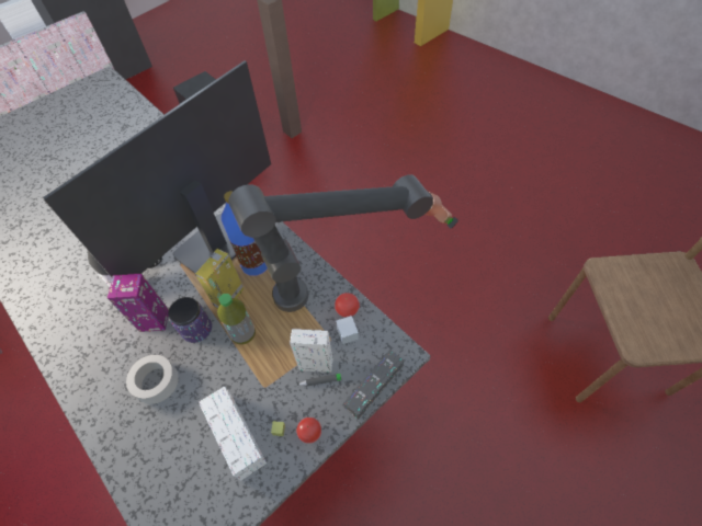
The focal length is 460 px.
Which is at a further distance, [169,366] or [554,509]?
[554,509]

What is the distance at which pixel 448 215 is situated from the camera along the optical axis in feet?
4.17

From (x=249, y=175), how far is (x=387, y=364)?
71.1 cm

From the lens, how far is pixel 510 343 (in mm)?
2083

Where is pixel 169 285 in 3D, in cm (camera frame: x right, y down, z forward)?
(-54.9, 6.8, 139.0)

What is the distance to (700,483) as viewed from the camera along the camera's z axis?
68.60 inches

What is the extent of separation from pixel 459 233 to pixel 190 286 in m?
1.51

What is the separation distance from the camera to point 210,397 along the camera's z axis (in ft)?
3.67

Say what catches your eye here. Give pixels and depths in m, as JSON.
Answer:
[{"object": "monitor", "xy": [169, 181], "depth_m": 1.177}, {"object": "box", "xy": [219, 277], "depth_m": 1.231}]

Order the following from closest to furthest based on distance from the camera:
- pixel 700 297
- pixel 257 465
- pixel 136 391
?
pixel 257 465
pixel 136 391
pixel 700 297

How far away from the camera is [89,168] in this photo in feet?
3.22

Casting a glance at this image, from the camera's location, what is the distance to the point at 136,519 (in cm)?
104.2

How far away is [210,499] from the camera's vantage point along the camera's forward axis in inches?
41.78

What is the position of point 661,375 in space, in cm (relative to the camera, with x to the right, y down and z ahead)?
(133.8, 48.4, 197.9)

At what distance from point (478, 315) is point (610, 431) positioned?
2.282 ft

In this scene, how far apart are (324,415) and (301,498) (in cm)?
80.2

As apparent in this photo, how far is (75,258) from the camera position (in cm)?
146.0

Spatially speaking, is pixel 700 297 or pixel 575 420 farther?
pixel 575 420
